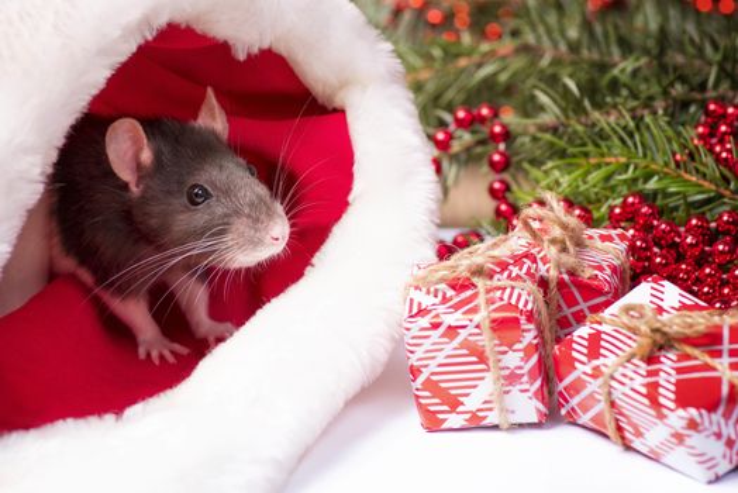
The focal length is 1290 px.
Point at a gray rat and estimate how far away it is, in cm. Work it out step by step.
Location: (159, 217)
Edges: (69, 135), (233, 327)
Apparent size = √((233 − 69)² + (327 − 135)²) = 253 px
True size ≈ 8.5 cm
Depth = focal length × true size ÷ apparent size = 1290 × 8.5 ÷ 253 = 43.3 cm
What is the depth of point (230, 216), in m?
0.431
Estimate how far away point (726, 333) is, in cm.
35.0
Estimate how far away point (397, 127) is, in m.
0.433
